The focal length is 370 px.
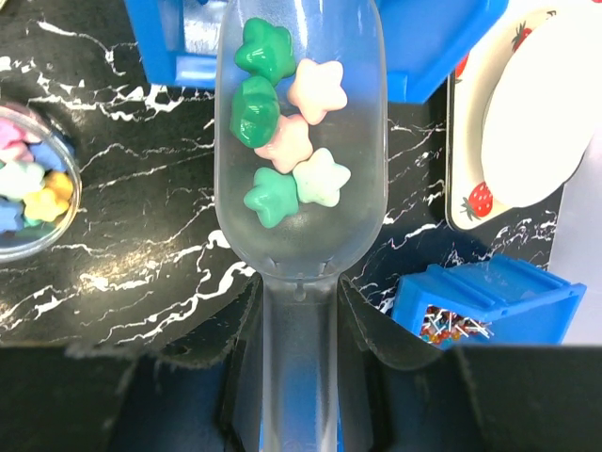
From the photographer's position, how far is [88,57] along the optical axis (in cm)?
23.6

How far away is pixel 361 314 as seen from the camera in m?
0.097

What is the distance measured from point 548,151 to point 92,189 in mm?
498

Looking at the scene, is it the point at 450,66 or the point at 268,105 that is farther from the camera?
the point at 450,66

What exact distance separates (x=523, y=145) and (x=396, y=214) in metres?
0.176

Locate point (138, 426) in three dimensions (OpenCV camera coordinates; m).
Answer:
(-0.017, 0.021, 0.038)

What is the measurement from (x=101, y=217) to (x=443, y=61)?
9.98 inches

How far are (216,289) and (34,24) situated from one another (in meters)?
0.234

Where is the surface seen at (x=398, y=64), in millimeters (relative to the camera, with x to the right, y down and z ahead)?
(56, -98, 218)

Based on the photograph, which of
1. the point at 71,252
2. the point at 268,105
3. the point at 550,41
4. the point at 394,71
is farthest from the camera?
the point at 550,41

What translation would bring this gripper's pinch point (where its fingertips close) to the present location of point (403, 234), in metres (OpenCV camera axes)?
(0.120, -0.014, 0.289)

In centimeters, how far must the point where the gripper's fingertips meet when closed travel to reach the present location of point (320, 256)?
3.3

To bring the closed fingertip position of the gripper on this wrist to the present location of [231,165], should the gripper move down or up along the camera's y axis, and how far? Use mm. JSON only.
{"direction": "up", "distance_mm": 40}

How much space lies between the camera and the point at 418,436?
4.2cm

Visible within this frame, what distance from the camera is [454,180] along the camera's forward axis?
42.7 cm

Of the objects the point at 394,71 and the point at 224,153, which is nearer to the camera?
the point at 224,153

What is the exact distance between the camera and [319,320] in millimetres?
119

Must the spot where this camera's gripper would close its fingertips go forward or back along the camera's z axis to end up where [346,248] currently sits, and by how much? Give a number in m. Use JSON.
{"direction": "back", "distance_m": 0.029}

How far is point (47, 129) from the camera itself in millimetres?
202

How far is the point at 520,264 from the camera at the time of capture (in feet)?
1.673

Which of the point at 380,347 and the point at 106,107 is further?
the point at 106,107

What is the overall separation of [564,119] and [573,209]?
196 mm

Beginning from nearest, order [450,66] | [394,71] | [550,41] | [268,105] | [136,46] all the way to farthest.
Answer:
[268,105]
[450,66]
[394,71]
[136,46]
[550,41]

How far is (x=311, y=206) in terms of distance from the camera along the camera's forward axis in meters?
0.119

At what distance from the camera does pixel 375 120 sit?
11.9cm

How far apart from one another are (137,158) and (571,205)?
0.620 meters

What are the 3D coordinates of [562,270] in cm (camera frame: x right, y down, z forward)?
(44.4, 7.0, 62.7)
